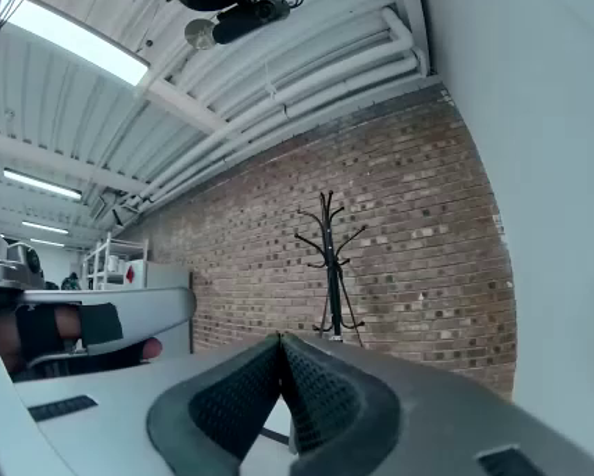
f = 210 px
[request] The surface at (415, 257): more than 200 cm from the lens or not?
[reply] no
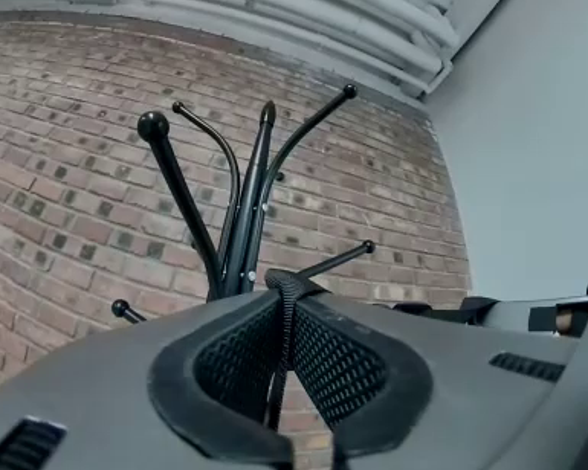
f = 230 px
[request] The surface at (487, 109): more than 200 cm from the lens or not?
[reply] no
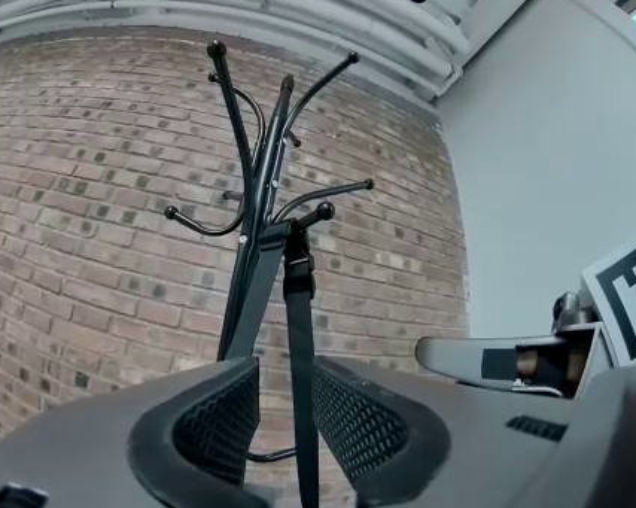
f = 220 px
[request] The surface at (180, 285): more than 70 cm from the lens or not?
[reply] no
